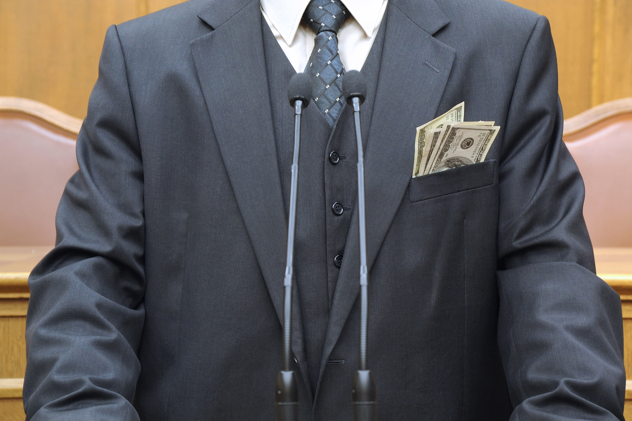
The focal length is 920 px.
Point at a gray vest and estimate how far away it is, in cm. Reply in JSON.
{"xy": [317, 186], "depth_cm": 107.5}
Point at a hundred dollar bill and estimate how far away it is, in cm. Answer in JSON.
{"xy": [426, 131], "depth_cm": 106.9}
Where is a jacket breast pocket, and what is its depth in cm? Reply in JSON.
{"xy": [452, 181], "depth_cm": 109.9}
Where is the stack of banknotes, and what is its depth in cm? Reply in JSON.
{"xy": [452, 142], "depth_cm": 107.7}
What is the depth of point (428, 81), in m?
1.10
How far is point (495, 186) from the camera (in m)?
1.10
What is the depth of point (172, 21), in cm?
115.5
